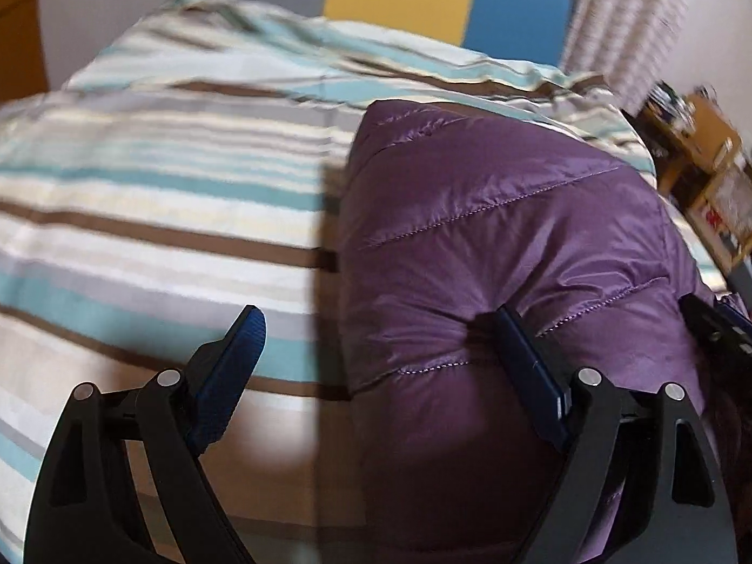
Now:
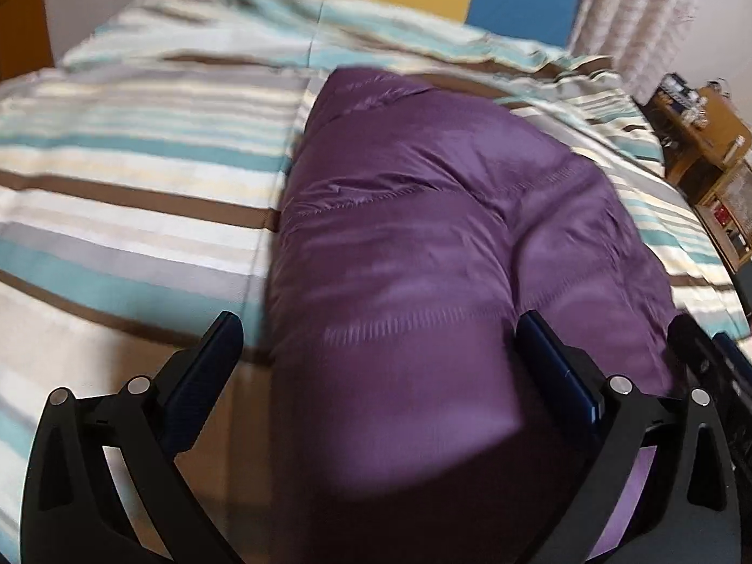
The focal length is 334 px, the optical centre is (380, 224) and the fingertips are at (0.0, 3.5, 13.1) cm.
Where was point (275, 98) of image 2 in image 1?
[302, 133]
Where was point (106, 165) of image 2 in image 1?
[139, 201]
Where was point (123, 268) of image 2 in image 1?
[176, 312]
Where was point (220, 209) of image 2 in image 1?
[267, 249]
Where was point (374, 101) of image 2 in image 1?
[416, 133]
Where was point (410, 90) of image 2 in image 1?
[449, 120]
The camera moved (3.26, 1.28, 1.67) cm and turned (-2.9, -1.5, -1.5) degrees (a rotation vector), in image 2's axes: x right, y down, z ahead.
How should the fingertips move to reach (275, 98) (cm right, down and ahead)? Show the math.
In image 1: (302, 133)
Lens distortion: too large to triangulate
Estimated depth ≈ 27.5 cm
Right of the camera ≈ -9.5 cm
Down from the camera ≈ -11.4 cm
From the fingertips = (right, down, depth) - fingertips = (-9.5, -11.4, 27.5) - (0.0, 3.5, 13.1) = (-9.5, -14.9, 14.4) cm
Between the fingers? no
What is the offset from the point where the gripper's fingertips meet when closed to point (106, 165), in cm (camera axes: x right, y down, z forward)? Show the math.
In image 1: (139, 201)
Lens distortion: too large to triangulate
Estimated depth ≈ 18.4 cm
Right of the camera ≈ -20.5 cm
Down from the camera ≈ -4.5 cm
From the fingertips = (right, down, depth) - fingertips = (-20.5, -4.5, 18.4) - (0.0, 3.5, 13.1) = (-20.5, -8.0, 5.3) cm
Between the fingers? no
